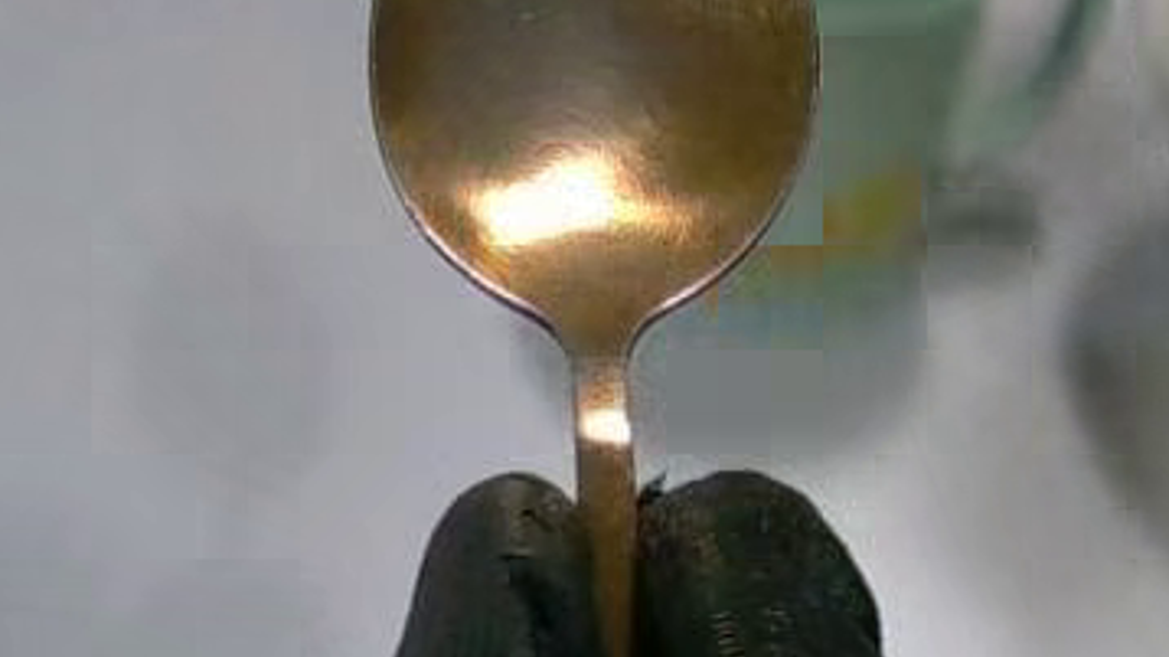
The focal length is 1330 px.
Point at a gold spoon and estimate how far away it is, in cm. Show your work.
Position in the image: (592, 11)
Endpoints: (376, 130), (752, 251)
Size in the image = sqrt((752 - 376)^2 + (251 - 130)^2) = 395 px
Physical size: about 3.6 cm
Depth = focal length * physical size / size in the image = 1330 * 3.6 / 395 = 12.1 cm
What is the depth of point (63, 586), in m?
0.232
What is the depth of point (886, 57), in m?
0.238
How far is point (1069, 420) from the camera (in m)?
0.250
